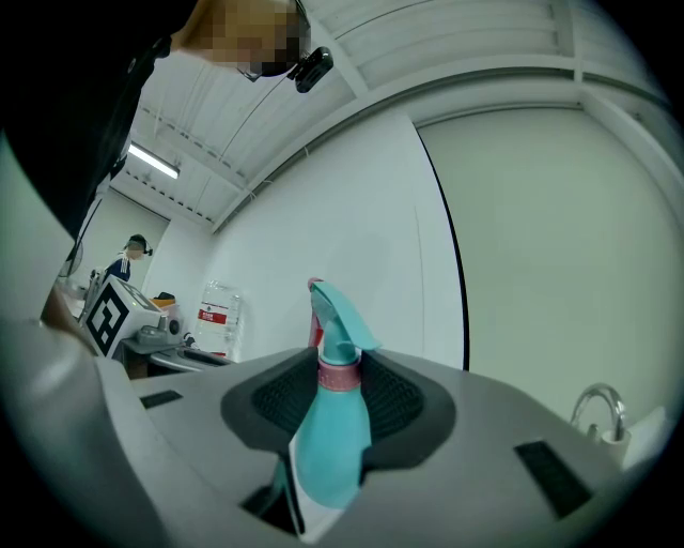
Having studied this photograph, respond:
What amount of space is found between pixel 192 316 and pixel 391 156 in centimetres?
399.4

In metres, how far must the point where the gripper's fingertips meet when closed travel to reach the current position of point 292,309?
0.60

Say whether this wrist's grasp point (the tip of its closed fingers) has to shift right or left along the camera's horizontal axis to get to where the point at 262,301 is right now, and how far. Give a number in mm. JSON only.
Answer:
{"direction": "left", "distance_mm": 421}

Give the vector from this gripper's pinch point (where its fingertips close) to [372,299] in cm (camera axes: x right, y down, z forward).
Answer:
(10.3, 2.5, 36.5)

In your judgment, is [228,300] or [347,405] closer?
[347,405]

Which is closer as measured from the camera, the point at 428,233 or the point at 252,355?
the point at 428,233

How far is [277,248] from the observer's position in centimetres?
95.5

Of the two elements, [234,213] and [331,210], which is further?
[234,213]

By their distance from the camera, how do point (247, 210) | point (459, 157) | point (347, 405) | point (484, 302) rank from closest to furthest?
point (347, 405) → point (484, 302) → point (459, 157) → point (247, 210)

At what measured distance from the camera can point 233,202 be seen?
219.4 centimetres

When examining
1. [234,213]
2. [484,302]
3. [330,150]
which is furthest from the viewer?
[234,213]

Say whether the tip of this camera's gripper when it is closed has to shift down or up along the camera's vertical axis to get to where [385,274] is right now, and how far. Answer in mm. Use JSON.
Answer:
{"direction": "up", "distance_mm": 48}

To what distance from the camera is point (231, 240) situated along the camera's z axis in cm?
192.3

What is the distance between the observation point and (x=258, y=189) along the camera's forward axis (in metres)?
1.97

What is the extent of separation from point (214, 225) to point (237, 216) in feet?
4.61

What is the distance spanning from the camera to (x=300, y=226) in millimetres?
891

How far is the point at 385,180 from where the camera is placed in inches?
25.21

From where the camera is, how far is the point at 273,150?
1571 millimetres

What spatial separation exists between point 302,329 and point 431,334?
435 millimetres

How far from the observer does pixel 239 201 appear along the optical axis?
2156 millimetres

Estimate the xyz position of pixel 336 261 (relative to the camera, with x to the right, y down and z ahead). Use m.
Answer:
(-0.016, -0.043, 0.618)

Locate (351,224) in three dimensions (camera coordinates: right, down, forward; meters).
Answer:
(0.045, -0.201, 0.650)

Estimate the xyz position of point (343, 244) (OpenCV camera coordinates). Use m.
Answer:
(0.013, -0.112, 0.630)

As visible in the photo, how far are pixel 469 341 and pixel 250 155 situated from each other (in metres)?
2.61

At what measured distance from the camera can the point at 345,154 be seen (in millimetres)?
965

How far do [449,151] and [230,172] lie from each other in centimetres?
261.0

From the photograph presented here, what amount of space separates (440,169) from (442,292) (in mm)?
740
